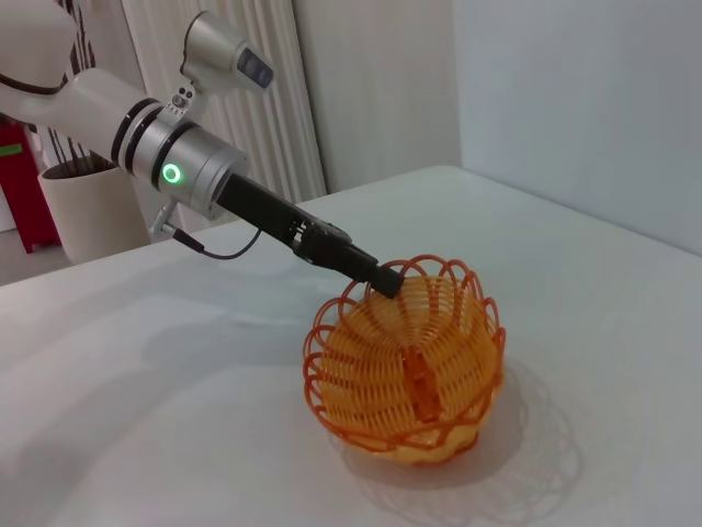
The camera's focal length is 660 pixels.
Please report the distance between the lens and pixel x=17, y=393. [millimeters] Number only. 523
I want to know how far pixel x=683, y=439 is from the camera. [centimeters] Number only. 36.9
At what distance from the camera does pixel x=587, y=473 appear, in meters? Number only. 0.356
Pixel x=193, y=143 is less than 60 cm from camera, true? yes
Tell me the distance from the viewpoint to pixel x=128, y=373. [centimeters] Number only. 52.4
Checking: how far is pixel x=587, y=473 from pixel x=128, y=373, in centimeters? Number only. 34.5
